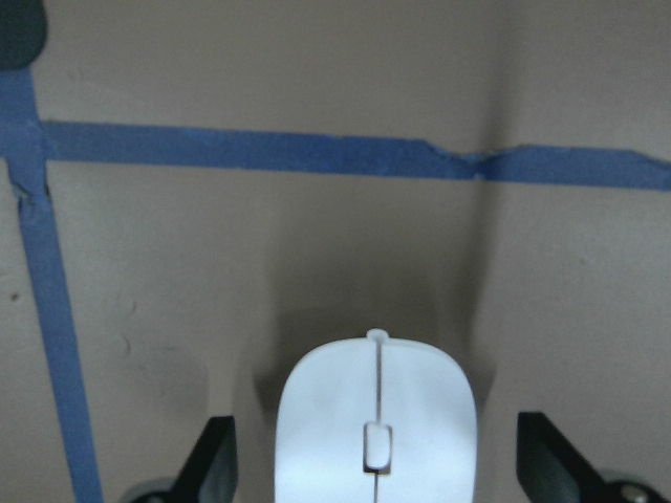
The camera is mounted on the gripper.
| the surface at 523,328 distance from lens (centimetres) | 14 |
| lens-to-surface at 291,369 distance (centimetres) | 15 |
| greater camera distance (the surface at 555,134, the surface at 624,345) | surface at 624,345 |
